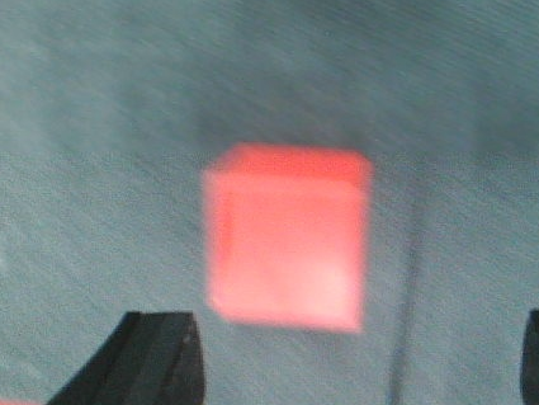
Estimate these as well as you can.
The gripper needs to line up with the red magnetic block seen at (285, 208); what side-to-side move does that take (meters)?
For the red magnetic block seen at (285, 208): 0.015 meters to the left.
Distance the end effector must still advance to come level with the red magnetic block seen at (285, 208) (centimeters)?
2.9 centimeters in the pointing direction.
